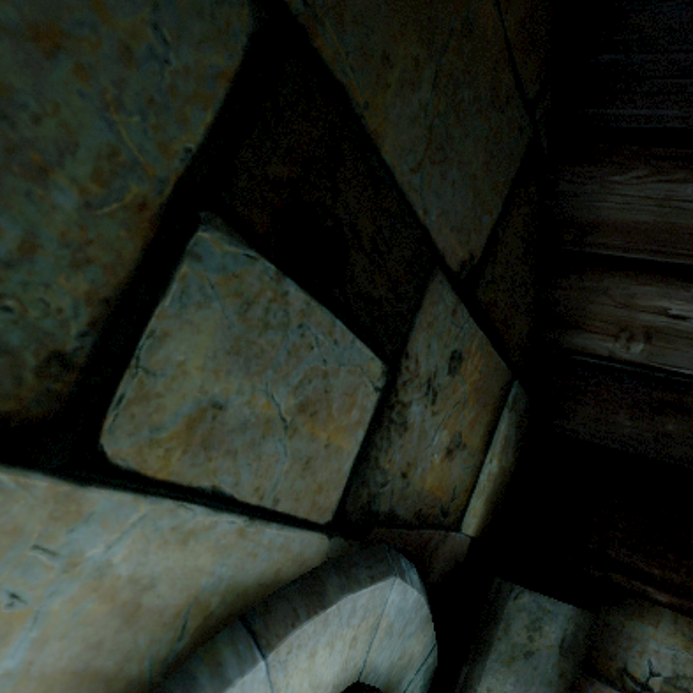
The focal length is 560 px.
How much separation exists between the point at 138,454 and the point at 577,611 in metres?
1.26

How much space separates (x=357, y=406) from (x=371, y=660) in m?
0.54

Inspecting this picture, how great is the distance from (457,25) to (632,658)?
1553 mm

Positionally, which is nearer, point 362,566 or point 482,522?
point 362,566

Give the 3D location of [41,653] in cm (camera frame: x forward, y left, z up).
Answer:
(60, 31, -32)

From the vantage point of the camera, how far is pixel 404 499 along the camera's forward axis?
115 centimetres

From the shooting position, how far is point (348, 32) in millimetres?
786

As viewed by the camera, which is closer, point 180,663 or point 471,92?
point 180,663

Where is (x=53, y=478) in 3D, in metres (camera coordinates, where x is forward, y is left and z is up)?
(0.58, 0.28, -0.13)

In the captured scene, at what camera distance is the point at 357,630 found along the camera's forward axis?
1.00m

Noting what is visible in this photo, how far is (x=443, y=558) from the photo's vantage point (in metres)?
1.38

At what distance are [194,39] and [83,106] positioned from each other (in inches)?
5.5

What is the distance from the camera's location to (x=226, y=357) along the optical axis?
720 millimetres

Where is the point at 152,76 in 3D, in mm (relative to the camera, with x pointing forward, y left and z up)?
(597, 173, 245)

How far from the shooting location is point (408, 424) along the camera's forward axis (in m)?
1.10

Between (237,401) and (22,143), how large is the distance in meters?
0.34

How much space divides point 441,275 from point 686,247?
0.62 m

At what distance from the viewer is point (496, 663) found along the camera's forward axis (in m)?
1.30

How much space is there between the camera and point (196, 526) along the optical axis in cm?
73

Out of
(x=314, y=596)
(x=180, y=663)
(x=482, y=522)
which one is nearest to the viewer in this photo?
(x=180, y=663)

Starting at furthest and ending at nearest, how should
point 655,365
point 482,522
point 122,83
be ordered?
point 482,522 > point 655,365 > point 122,83

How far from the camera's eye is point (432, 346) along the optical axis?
1.12m

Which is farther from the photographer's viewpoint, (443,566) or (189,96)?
(443,566)
